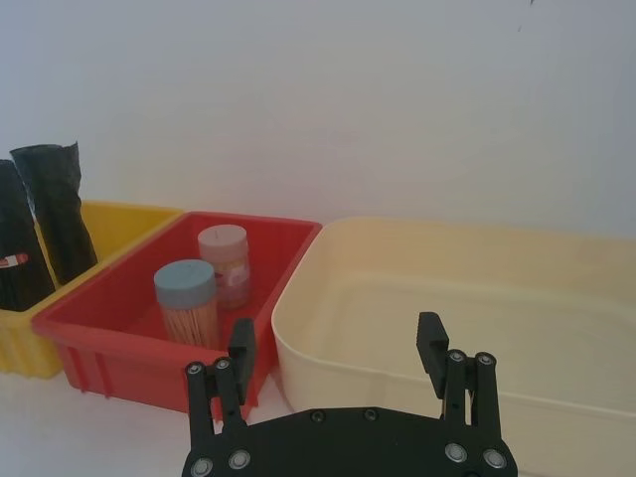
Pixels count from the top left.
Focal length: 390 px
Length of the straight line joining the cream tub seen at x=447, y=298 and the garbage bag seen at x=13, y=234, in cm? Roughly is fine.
Best guess: 43 cm.
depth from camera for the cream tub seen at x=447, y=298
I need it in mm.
About 432 mm from the camera.
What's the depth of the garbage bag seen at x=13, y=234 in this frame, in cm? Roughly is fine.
About 35 cm.
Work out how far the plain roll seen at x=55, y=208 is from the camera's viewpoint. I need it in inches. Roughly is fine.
The plain roll seen at x=55, y=208 sits about 15 in away.
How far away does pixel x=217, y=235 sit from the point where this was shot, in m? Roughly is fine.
Looks like 0.40 m.
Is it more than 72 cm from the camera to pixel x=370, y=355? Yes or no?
no
